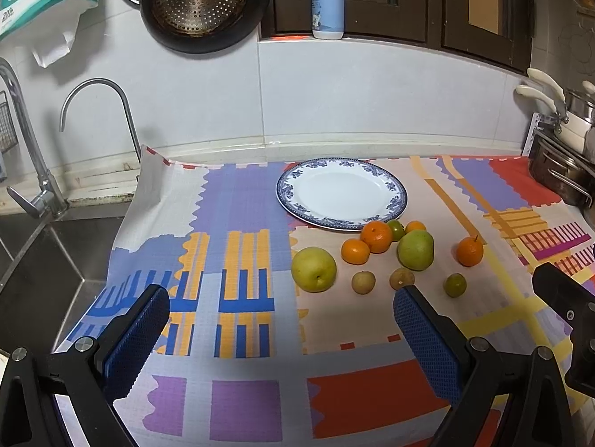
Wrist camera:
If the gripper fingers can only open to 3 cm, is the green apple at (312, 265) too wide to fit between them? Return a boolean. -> true
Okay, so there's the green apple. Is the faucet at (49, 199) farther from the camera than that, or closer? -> farther
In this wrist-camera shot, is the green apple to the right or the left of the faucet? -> right
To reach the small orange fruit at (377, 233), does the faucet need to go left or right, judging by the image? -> right
